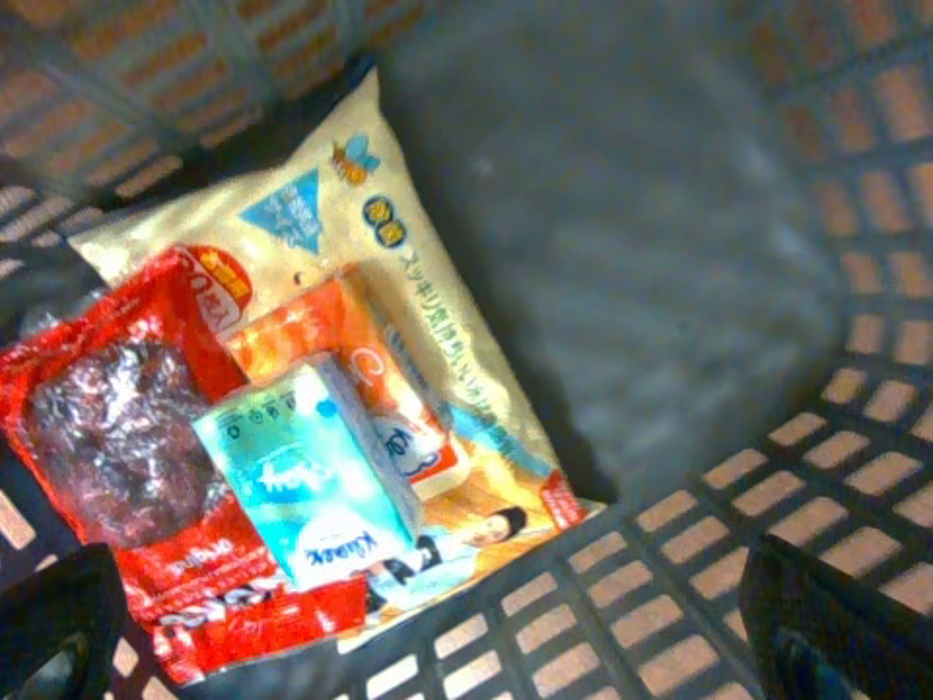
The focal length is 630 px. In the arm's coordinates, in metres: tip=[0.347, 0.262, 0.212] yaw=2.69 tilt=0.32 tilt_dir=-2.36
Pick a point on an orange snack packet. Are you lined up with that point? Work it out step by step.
Orange snack packet: at (329, 321)
Spot straight below the gripper: (393, 389)
Error right in the image: about -0.023 m
Error up in the image: about 0.024 m
Image right, in the arm's axes = (cos(yaw), sin(yaw)) = (cos(2.69), sin(2.69)) = (-0.900, 0.436)
Image up, in the arm's axes = (-sin(yaw), cos(yaw)) = (-0.436, -0.900)
Move = error right * image right + error up * image up = -0.023 * (-0.900, 0.436) + 0.024 * (-0.436, -0.900) = (0.010, -0.032) m
Goal = tip + move = (0.347, 0.262) + (0.010, -0.032) = (0.357, 0.230) m
Distance to move = sqrt(0.010^2 + (-0.032)^2) = 0.034 m
Lined up (within 0.02 m)? 0.034 >= 0.02, so no
